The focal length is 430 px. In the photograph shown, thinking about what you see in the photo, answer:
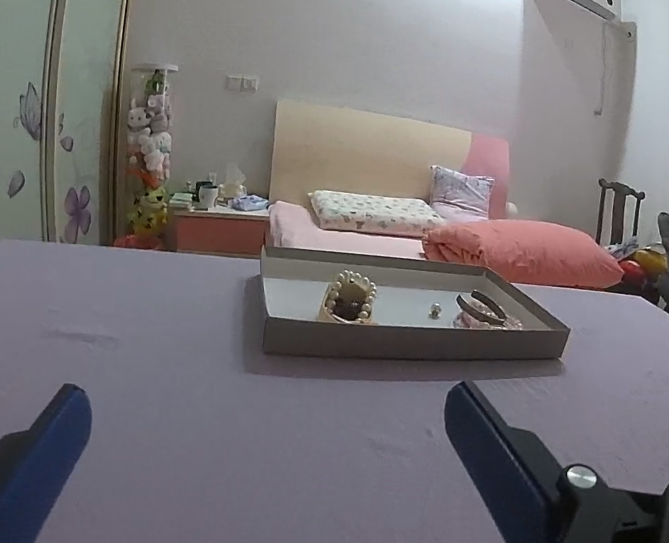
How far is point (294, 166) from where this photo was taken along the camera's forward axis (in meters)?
2.284

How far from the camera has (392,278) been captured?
1.863 ft

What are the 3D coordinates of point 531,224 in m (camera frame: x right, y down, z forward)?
(0.804, -0.187, 1.618)

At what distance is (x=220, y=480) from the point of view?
0.217 metres

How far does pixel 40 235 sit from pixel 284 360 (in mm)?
1427

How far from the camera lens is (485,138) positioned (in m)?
2.470

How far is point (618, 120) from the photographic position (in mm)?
2674

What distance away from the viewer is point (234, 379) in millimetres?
315

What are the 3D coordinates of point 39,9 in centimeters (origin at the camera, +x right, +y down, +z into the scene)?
(-95.7, -90.5, 100.1)

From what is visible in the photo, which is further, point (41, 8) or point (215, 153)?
point (215, 153)

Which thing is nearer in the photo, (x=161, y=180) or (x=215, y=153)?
(x=161, y=180)

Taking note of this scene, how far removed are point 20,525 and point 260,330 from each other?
343 mm

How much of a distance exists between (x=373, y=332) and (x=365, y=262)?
0.211m

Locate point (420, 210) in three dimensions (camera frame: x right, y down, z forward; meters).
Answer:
(0.455, -0.319, 2.228)

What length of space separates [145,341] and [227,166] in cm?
208.1

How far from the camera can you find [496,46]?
2352 millimetres

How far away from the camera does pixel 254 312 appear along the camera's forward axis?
17.04 inches

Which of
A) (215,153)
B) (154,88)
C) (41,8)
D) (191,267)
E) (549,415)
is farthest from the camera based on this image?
(215,153)

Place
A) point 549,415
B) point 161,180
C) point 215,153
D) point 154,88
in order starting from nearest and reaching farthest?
point 549,415, point 154,88, point 161,180, point 215,153

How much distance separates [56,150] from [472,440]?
166.3 centimetres

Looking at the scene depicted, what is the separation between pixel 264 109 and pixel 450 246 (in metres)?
1.283

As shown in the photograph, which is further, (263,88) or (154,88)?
(263,88)

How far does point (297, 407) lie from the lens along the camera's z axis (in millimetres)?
296
